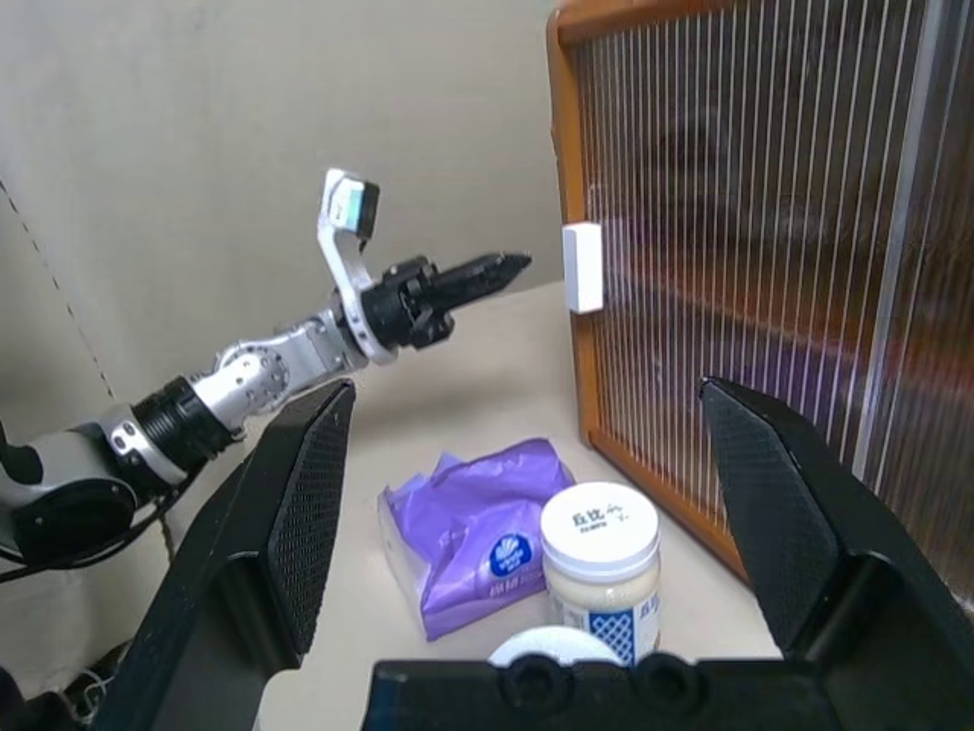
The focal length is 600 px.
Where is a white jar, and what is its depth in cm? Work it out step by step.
Position in the image: (600, 526)
Opposite edges: (545, 573), (658, 573)
Size in pixels = 658 - 545 = 113 px
Physical size ≈ 4.7 cm
Depth = focal length * physical size / size in pixels = 600 * 4.7 / 113 = 25.0 cm
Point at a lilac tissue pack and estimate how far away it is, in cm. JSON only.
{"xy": [461, 526], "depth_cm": 30.4}
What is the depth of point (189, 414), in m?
0.381
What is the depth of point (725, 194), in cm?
26.5
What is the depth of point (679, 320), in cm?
31.8
